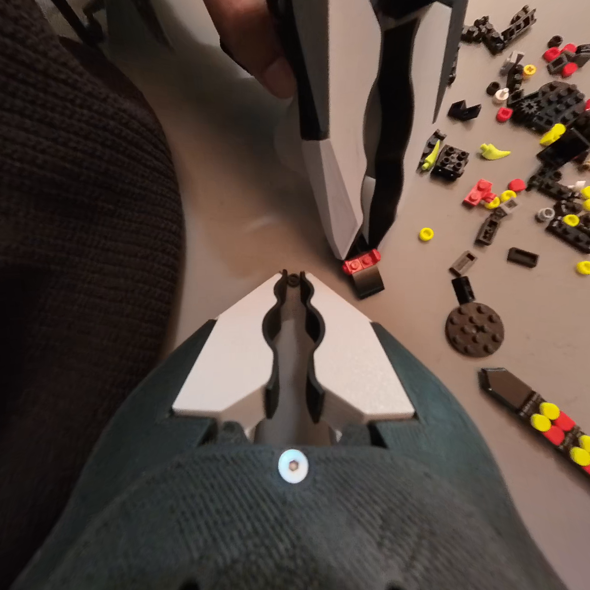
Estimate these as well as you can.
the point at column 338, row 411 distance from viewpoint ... 7 centimeters.
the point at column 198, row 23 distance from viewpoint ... 19 centimeters.
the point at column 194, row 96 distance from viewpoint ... 18 centimeters.
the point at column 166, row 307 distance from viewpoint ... 14 centimeters.
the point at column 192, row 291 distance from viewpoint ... 16 centimeters.
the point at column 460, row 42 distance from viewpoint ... 18 centimeters.
